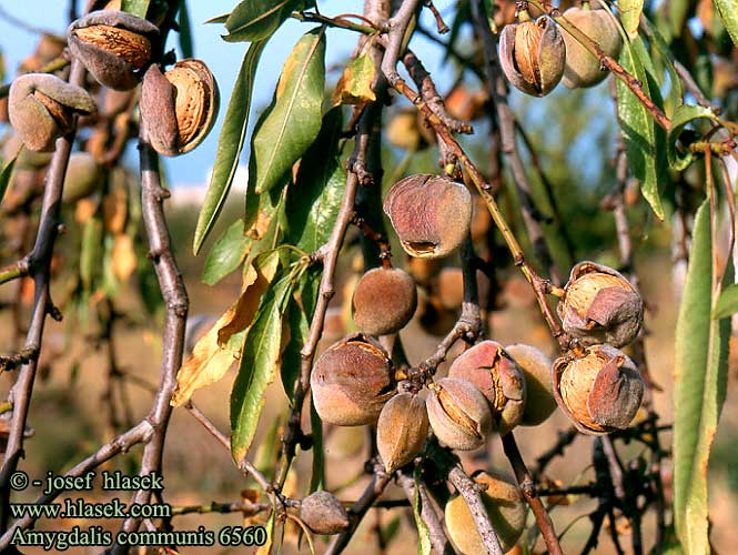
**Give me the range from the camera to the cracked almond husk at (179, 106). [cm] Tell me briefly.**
Estimated at 51.4 cm.

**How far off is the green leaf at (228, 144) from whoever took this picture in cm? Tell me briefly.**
Around 49.9 cm.

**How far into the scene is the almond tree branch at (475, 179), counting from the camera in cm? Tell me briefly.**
I'd estimate 46.1 cm.

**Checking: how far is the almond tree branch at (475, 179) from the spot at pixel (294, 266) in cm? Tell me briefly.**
I'd say 9.6 cm.

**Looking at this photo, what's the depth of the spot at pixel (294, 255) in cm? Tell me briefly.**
Its depth is about 54.2 cm.

